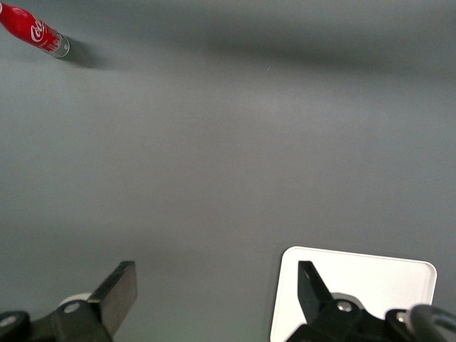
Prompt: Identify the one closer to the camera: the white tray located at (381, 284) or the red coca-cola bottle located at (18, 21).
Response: red coca-cola bottle

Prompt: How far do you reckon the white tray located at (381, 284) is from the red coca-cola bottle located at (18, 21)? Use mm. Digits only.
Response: 920

